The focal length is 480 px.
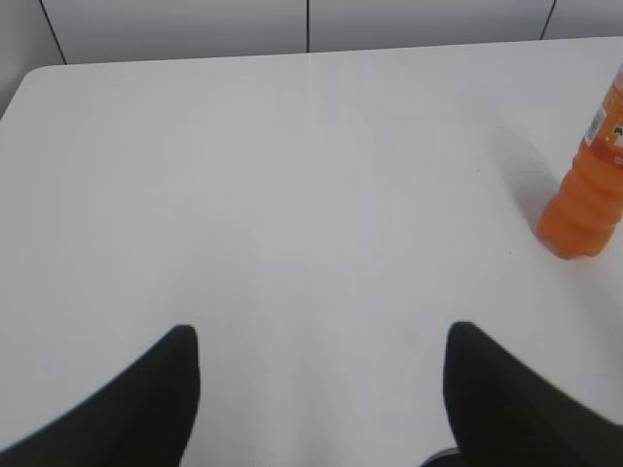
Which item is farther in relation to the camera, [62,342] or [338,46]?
[338,46]

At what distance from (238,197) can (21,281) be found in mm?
192

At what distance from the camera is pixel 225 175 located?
0.485 meters

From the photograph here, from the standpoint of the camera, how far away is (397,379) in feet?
1.118

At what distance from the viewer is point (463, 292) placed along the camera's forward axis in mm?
393

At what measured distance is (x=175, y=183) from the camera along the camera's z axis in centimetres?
47.5

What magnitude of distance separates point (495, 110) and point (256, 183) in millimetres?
306

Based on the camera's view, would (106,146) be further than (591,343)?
Yes

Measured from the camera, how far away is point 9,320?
1.200 ft

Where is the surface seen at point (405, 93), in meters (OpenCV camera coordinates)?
(0.114, -0.157, 0.597)

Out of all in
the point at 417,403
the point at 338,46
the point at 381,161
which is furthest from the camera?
the point at 338,46

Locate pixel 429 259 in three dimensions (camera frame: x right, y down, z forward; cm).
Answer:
(10.0, 3.4, 41.6)

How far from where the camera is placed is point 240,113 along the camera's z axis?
1.836ft

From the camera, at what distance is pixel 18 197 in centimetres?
45.5

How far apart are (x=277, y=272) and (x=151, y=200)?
150 millimetres

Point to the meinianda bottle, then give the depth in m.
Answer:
(589,186), 0.367 m

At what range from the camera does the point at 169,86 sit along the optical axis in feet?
1.950

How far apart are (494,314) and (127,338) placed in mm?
282
